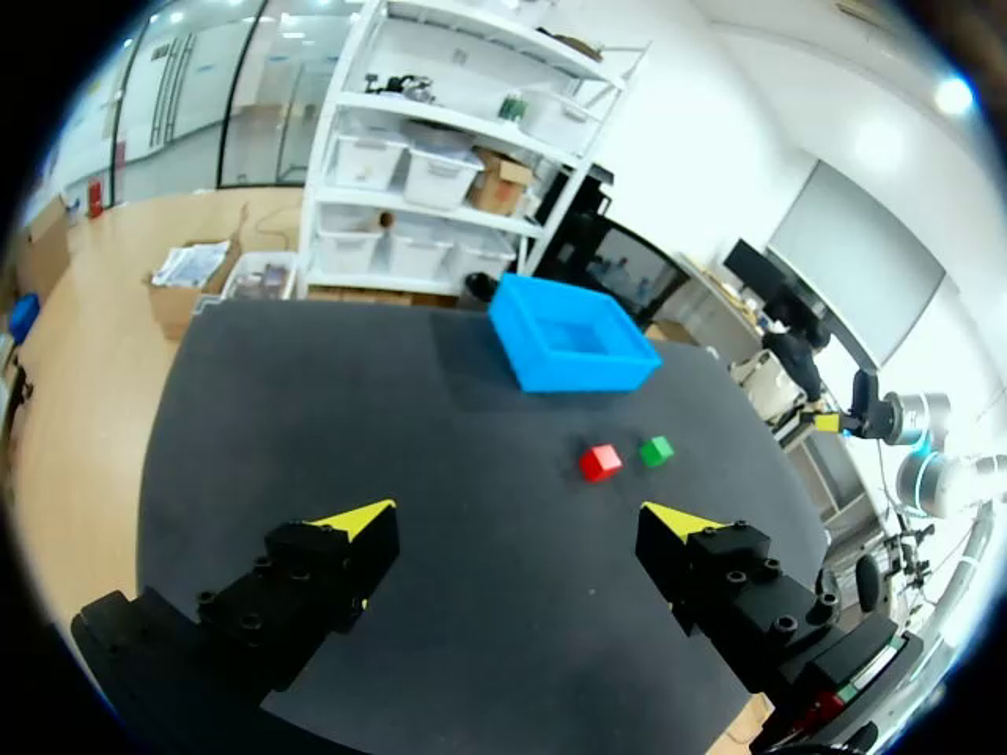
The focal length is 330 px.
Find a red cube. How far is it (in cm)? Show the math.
Position in the image: (598, 460)
Edges: (582, 471), (617, 453)
Apparent size = sqrt((617 - 582)^2 + (471 - 453)^2) = 39 px
Real size: about 4.4 cm
Depth = focal length * real size / apparent size = 330 * 4.4 / 39 = 37.2 cm
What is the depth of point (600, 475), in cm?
35.0
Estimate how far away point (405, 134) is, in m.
1.143
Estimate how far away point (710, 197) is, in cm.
205.1
